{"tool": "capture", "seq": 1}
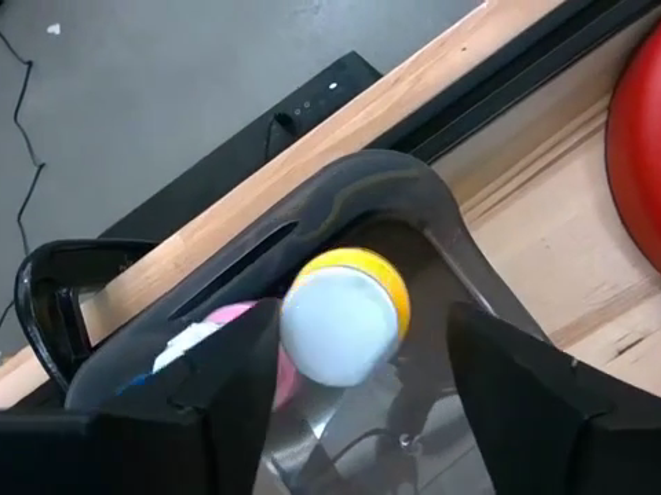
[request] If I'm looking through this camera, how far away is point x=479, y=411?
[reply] 3.4 inches from the camera.
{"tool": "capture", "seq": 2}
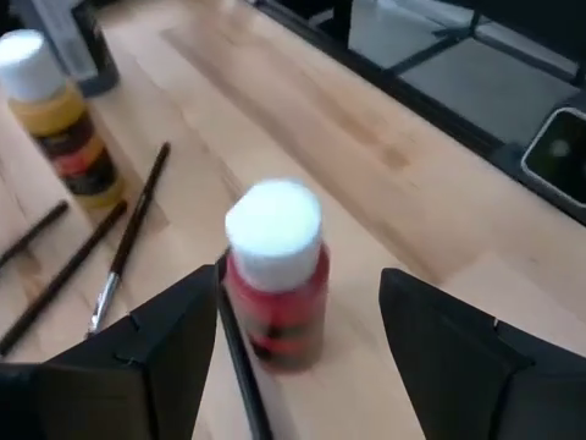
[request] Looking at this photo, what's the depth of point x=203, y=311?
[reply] Estimated at 3.4 inches.
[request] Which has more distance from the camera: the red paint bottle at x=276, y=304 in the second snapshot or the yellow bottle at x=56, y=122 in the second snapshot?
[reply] The yellow bottle sits farther back.
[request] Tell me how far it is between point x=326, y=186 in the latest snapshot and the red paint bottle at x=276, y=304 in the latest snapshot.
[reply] I get 5.5 inches.
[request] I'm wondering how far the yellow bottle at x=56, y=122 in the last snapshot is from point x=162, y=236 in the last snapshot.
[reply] It's about 3.3 inches.
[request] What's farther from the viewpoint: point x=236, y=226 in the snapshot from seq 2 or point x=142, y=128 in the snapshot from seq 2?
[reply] Point x=142, y=128 in the snapshot from seq 2 lies farther out.
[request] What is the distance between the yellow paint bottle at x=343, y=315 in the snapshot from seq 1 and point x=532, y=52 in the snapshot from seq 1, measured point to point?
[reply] Roughly 5.5 inches.
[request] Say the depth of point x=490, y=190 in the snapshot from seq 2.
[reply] The camera is 9.8 inches from point x=490, y=190 in the snapshot from seq 2.
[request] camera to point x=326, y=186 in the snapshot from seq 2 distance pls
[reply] Around 10.0 inches.
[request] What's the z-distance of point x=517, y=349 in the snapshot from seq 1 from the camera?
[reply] That's 3.1 inches.
